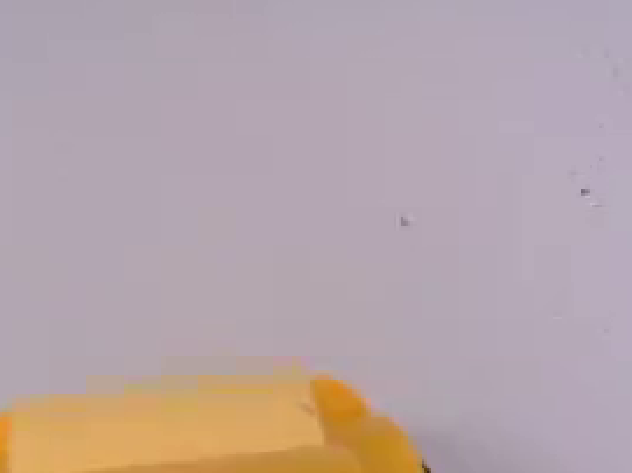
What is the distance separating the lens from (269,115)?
0.530 feet

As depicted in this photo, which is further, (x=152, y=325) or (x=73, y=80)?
(x=73, y=80)

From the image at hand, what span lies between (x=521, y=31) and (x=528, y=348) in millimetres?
65

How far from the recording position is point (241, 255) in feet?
0.480

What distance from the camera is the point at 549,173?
0.161m

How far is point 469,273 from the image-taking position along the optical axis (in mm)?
149

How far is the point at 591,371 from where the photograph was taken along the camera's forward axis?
14.2 cm

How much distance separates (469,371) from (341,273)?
0.025 meters

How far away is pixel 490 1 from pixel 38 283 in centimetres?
10.0

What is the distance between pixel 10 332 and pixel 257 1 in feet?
0.261

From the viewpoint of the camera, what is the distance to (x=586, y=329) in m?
0.146

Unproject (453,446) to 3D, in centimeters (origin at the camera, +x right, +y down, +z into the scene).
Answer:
(1.9, 3.0, 13.3)

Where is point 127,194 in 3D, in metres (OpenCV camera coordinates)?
(-0.031, -0.007, 0.150)

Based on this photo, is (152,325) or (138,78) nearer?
(152,325)

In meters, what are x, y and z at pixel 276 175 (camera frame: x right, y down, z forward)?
(-0.007, -0.010, 0.155)

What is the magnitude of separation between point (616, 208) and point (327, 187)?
0.048 metres

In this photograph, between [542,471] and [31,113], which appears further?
[31,113]

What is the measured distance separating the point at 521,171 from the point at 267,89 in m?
0.046

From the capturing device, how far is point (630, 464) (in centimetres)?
13.5

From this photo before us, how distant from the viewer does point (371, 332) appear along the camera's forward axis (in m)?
0.142

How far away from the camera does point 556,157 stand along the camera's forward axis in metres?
0.162
